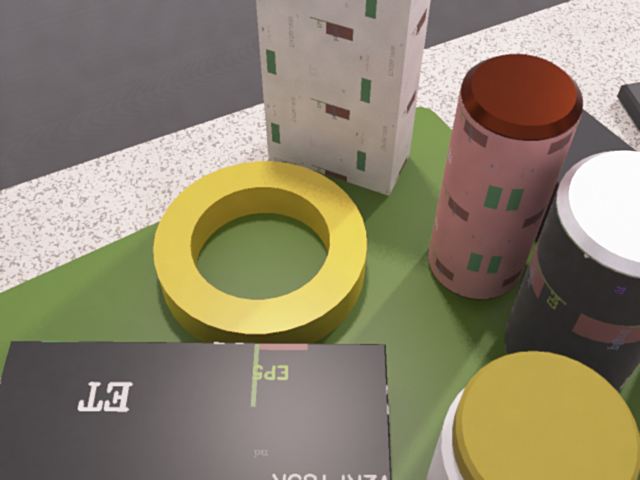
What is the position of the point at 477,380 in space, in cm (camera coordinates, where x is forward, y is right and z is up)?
(29.4, 5.9, -5.2)

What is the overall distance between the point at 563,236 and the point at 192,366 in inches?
6.94

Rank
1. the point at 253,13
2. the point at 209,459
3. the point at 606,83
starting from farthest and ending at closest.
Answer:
the point at 253,13, the point at 606,83, the point at 209,459

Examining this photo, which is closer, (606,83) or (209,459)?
(209,459)

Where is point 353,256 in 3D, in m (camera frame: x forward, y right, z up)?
(0.422, 0.018, -0.009)

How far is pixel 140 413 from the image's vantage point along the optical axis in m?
0.35

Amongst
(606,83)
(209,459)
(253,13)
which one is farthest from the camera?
(253,13)

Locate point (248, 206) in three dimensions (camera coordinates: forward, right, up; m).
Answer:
(0.464, -0.042, 0.020)

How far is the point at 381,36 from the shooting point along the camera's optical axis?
386mm

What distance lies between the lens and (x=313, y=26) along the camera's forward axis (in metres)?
0.40

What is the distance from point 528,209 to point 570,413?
4.45 inches

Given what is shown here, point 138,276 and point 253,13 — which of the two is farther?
point 253,13

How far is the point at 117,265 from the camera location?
1.470ft

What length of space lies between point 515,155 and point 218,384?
6.61 inches

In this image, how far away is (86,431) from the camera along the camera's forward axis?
0.35m

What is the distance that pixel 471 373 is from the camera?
1.339ft

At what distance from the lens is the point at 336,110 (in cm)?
44.0

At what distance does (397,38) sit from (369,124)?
0.211ft

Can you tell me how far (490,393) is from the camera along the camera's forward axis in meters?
0.29

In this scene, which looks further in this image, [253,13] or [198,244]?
[253,13]

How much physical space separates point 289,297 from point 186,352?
0.06m

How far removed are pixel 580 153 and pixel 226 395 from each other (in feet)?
0.75

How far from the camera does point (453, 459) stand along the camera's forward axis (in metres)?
0.29
